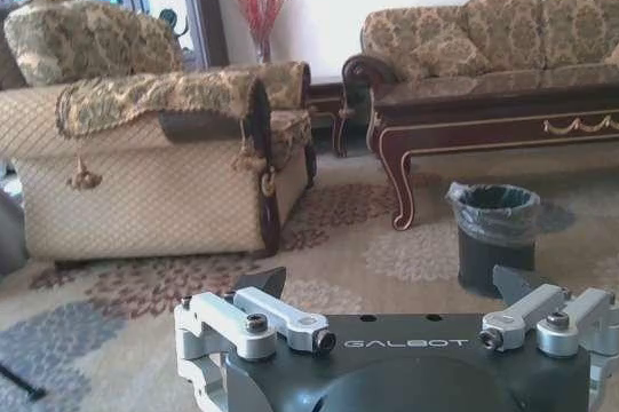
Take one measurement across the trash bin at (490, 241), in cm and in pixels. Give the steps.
Real size ≈ 33.1 cm
Opposite edges: (489, 295), (493, 185)
Size in the image = √((493 − 489)² + (295 − 185)²) = 110 px
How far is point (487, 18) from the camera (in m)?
3.23
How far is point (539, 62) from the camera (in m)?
3.16
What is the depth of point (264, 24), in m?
3.45
